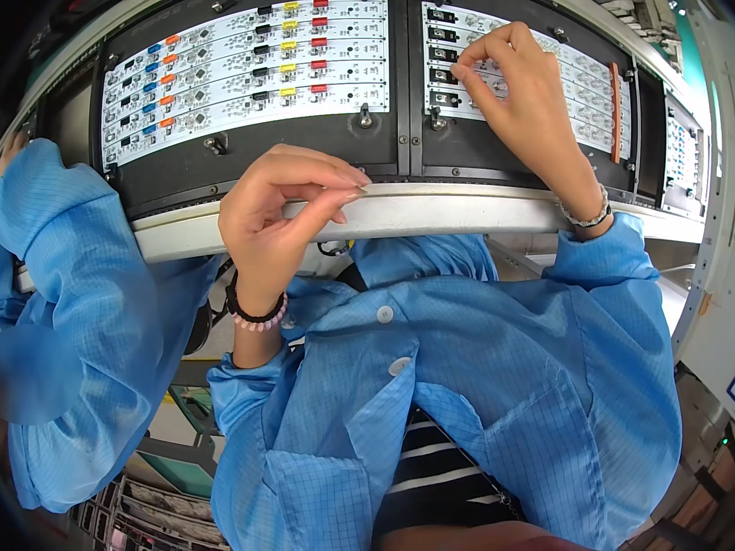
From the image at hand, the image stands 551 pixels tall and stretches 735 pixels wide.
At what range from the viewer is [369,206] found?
23.1 centimetres

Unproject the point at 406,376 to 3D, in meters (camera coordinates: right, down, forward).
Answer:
(0.024, 0.065, 0.173)

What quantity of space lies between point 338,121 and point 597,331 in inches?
11.08

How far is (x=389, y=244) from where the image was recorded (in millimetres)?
407

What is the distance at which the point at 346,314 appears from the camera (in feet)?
1.07

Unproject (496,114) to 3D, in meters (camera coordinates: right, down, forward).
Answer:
(0.093, -0.122, 0.169)

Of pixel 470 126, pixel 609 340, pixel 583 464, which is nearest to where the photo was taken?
pixel 583 464

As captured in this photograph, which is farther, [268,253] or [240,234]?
[268,253]

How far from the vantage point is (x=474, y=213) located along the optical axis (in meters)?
0.23

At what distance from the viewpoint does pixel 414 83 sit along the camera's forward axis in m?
0.18

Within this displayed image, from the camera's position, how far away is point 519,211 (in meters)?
0.24

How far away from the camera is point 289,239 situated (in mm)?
167

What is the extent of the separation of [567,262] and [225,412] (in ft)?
1.38

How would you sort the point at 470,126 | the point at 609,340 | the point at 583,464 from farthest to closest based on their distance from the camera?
the point at 470,126 → the point at 609,340 → the point at 583,464

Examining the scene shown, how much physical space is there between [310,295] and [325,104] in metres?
0.29

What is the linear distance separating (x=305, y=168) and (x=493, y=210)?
178 mm

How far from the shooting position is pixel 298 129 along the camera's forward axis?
20.5cm

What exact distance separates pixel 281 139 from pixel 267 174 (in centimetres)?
10.1

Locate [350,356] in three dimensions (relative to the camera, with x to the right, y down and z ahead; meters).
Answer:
(-0.016, 0.073, 0.248)

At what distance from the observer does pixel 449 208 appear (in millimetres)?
230

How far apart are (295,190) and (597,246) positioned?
0.27m

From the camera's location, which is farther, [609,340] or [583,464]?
[609,340]
